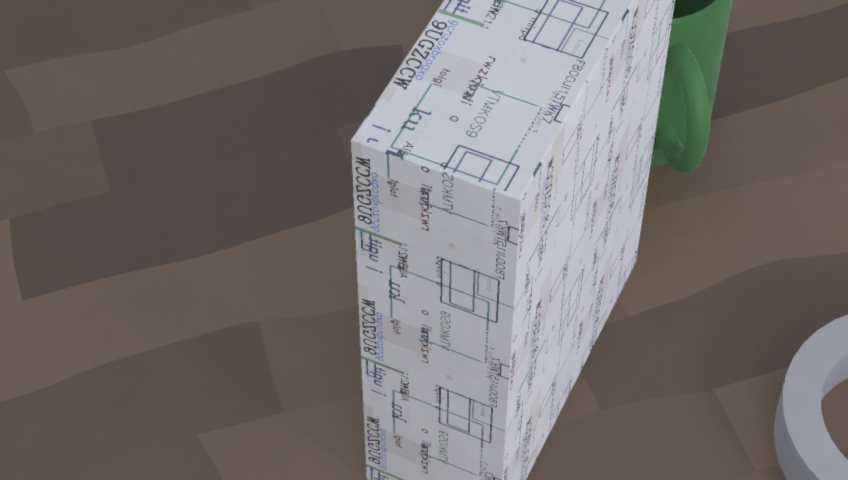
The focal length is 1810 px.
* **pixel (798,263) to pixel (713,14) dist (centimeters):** 12
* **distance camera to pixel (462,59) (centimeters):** 60
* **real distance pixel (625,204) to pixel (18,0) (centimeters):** 36
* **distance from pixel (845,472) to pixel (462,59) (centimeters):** 24
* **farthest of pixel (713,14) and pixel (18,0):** pixel (18,0)
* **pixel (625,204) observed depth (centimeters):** 74
